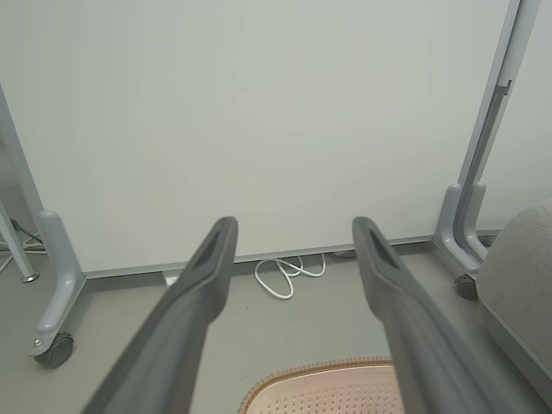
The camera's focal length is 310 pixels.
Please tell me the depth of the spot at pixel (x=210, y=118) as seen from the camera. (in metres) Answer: 0.619 m
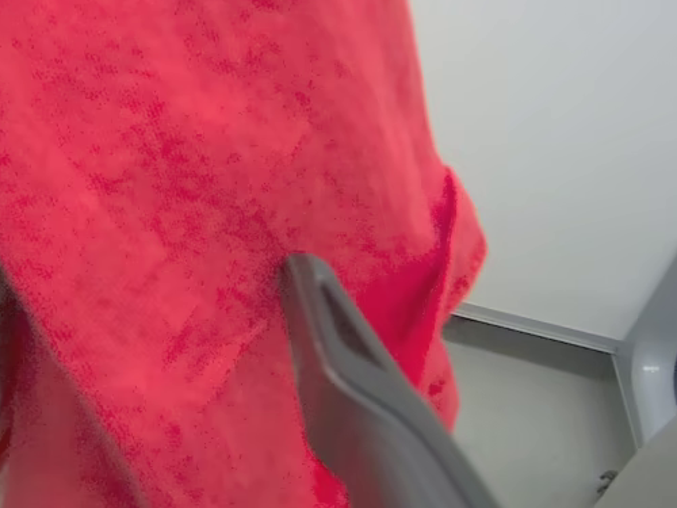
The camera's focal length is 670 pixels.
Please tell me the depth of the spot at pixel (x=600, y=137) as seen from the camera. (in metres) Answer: 0.662 m
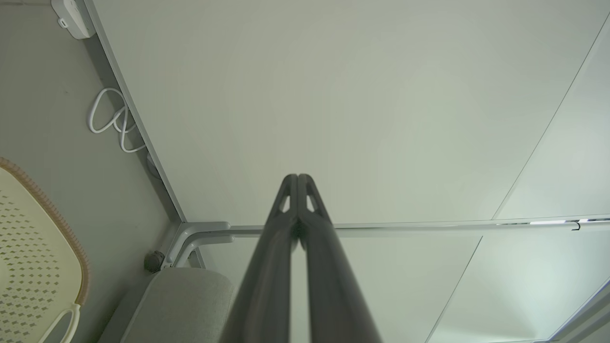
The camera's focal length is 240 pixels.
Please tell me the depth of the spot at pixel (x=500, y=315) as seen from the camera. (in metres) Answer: 1.208 m
